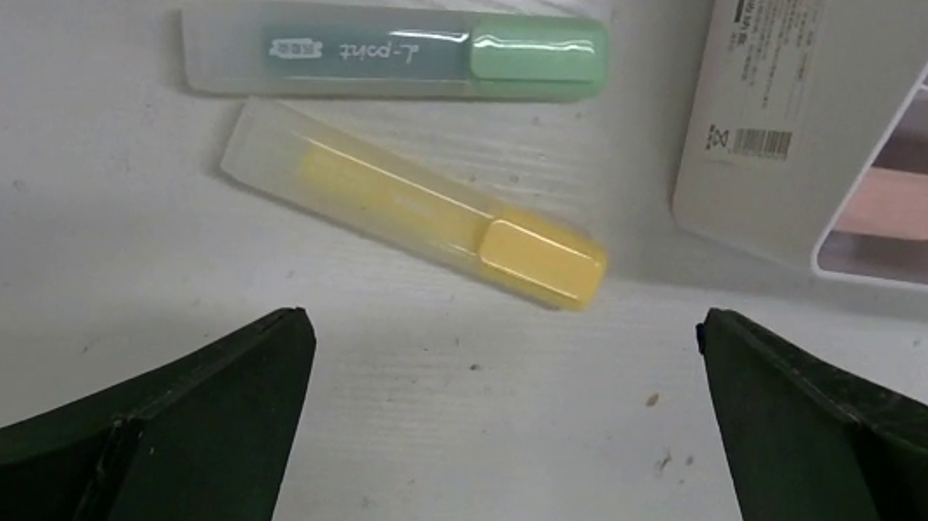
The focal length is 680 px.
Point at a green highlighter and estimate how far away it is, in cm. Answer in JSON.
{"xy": [247, 47], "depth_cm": 17.2}
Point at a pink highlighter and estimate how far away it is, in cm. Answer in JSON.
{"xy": [897, 205], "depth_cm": 21.4}
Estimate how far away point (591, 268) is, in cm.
21.3
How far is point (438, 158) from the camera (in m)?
0.205
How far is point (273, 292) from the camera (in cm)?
19.7
